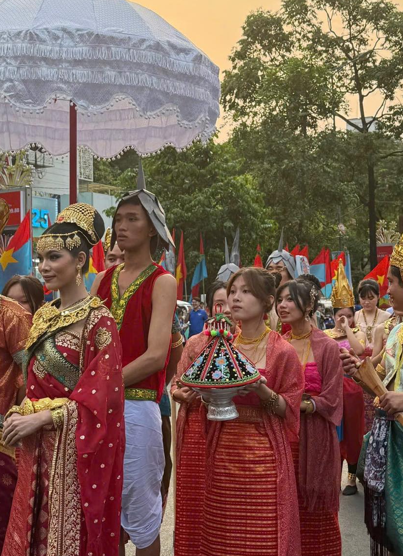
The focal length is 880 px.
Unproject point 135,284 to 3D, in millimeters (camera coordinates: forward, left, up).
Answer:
(4320, 322, -30)

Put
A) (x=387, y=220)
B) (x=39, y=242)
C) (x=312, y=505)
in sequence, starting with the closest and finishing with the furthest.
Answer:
(x=39, y=242) → (x=312, y=505) → (x=387, y=220)

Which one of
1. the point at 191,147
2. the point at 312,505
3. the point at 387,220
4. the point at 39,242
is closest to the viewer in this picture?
the point at 39,242

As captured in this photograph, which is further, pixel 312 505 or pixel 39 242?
pixel 312 505

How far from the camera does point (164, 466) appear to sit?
4537mm

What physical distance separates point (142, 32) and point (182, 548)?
2.82 metres

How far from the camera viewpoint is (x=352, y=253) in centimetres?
4364

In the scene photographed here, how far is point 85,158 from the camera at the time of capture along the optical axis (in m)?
44.4

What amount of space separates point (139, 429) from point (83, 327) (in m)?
0.86

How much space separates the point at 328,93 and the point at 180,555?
91.4 feet

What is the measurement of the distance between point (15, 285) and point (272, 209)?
25.9 metres

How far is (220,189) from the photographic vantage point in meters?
29.3

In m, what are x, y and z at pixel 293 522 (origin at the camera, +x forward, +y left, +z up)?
(4.03, -0.42, -1.12)

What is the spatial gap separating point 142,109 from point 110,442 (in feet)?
7.82

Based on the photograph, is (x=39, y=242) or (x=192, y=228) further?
(x=192, y=228)

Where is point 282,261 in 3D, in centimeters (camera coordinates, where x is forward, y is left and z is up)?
(695, -64, 13)

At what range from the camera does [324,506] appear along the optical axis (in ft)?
15.6

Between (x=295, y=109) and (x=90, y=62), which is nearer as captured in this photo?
(x=90, y=62)

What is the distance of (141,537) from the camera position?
4163 mm

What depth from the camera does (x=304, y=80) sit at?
3054cm

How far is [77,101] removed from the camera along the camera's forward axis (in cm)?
494

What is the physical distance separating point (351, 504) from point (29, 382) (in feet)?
16.0

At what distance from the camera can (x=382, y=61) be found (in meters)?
33.2
